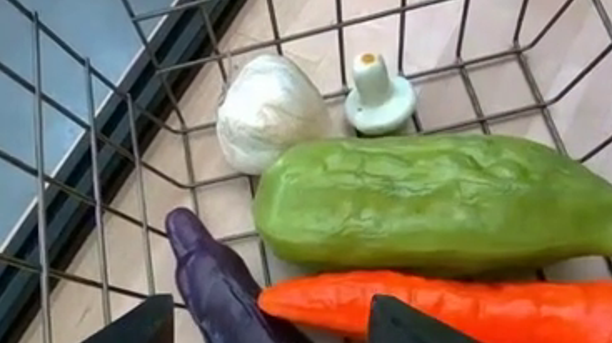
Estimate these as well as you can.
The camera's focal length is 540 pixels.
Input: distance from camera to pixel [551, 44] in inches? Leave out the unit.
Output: 9.9
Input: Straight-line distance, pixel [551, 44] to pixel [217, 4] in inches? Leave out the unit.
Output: 5.9
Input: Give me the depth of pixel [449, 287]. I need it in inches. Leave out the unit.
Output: 7.1
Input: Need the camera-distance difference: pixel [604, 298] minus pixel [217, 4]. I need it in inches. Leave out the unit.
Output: -3.6
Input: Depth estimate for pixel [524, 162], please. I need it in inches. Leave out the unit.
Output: 7.2
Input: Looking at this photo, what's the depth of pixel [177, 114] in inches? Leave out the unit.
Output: 10.0
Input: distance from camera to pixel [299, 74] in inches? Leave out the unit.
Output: 8.5
